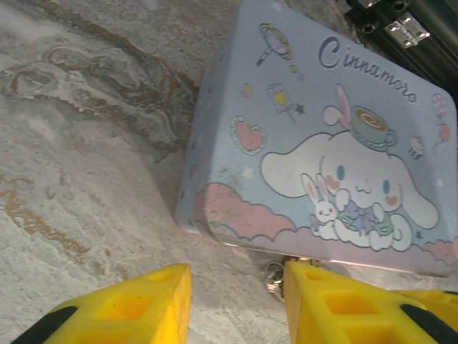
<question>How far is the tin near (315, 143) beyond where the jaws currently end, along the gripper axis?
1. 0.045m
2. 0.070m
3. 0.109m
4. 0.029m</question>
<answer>2.</answer>
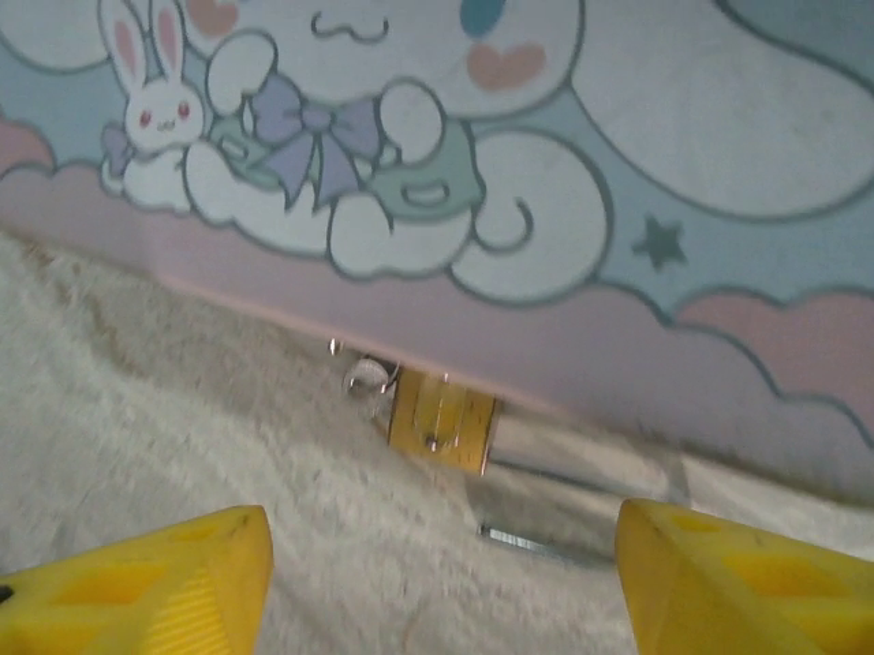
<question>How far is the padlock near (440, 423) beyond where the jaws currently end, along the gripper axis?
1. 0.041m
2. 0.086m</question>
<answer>1.</answer>
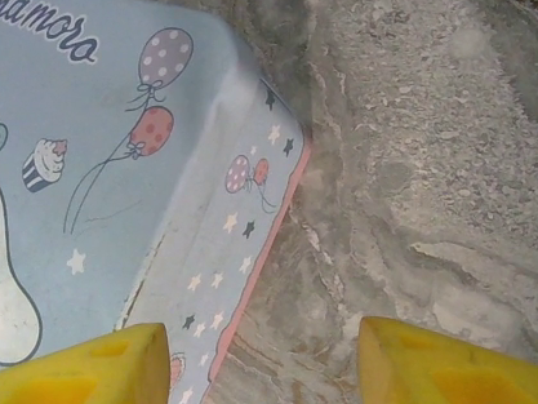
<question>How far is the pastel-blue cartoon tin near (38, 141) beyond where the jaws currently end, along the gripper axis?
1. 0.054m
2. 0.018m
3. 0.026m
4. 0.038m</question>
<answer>1.</answer>
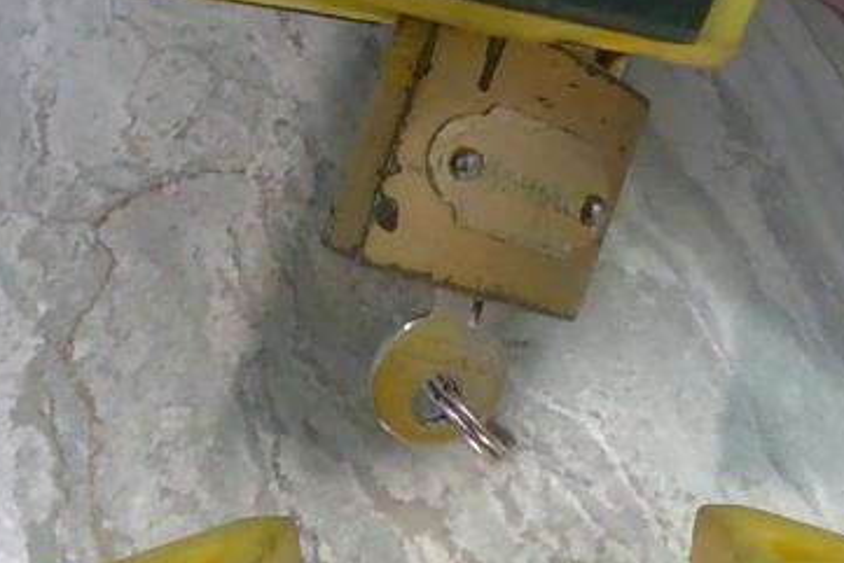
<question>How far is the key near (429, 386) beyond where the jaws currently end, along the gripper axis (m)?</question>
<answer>0.014m</answer>
